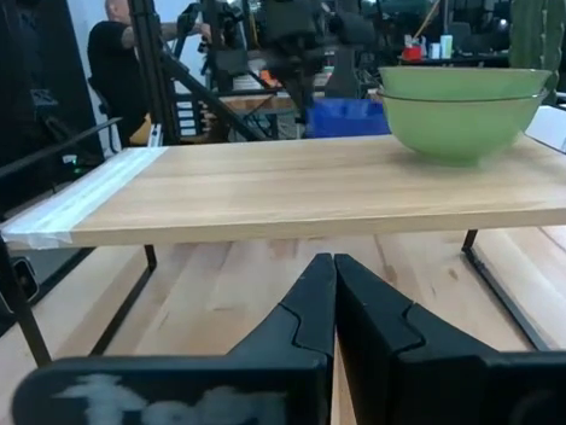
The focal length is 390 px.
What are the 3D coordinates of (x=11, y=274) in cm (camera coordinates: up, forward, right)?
(-3.9, 25.5, -17.1)

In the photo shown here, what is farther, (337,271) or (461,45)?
(461,45)

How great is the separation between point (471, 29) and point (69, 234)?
395.3cm

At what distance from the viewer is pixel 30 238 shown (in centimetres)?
24.1

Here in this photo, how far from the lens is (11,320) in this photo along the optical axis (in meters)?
0.398

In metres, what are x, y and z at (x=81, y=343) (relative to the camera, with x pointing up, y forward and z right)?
(-0.119, 0.365, -0.183)

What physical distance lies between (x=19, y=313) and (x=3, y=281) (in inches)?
0.96

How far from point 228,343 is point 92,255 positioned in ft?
0.841

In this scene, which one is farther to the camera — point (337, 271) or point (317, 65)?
point (317, 65)

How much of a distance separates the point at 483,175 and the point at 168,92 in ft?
1.971

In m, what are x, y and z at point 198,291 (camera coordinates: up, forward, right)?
(-0.084, 0.420, -0.089)

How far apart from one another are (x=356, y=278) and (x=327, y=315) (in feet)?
0.067

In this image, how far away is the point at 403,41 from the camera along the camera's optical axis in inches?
137.43

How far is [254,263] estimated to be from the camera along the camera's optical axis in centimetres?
45.6

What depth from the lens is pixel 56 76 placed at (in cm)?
251.7

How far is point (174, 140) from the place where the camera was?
757 millimetres

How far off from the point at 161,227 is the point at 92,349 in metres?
0.194

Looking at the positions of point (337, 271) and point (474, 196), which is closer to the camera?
point (337, 271)

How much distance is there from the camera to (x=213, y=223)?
23.3 cm

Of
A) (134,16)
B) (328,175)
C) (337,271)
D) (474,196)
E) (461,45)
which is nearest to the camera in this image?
(337,271)

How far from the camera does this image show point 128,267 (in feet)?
1.552

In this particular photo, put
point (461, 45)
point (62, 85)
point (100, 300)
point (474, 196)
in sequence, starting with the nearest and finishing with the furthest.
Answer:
1. point (474, 196)
2. point (100, 300)
3. point (62, 85)
4. point (461, 45)

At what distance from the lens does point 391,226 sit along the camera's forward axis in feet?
0.733
